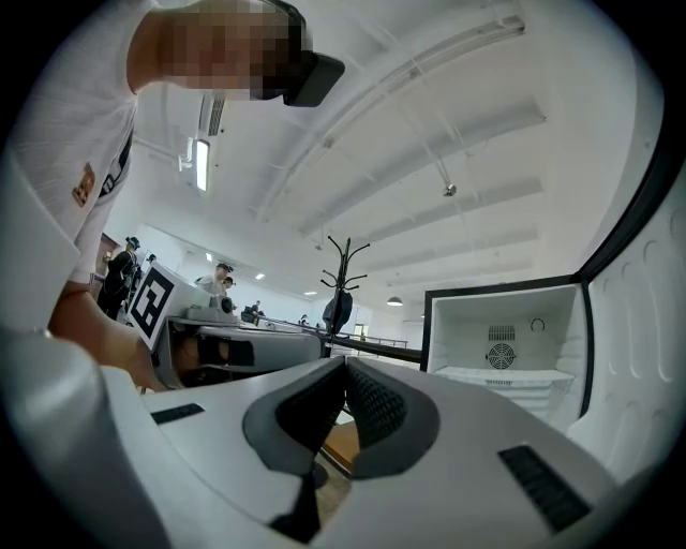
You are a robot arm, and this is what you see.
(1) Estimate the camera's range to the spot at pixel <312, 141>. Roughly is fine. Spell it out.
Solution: Two hundred forty-eight centimetres.
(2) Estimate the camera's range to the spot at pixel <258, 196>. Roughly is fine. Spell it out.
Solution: Three hundred eighty-four centimetres.
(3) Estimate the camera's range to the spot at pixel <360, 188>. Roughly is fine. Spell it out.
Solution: Three hundred forty centimetres.
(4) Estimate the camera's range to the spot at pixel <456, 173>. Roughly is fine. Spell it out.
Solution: Two hundred forty-seven centimetres.
